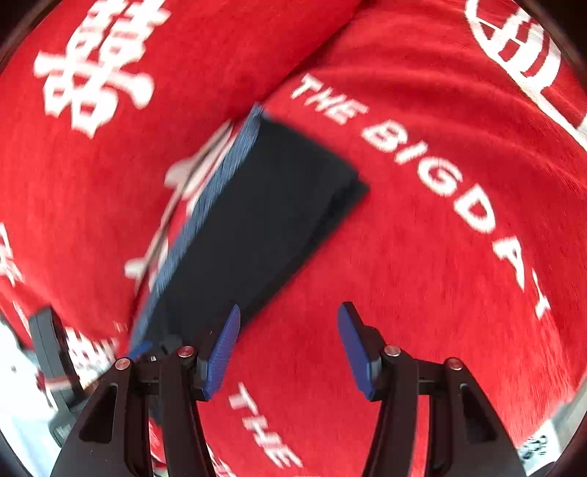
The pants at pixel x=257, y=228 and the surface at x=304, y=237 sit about 46 mm from each other.
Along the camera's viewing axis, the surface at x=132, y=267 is 341 mm out.
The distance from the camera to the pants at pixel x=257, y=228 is 195 mm.
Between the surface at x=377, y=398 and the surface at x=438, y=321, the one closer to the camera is the surface at x=377, y=398.
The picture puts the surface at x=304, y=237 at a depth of 173 mm.
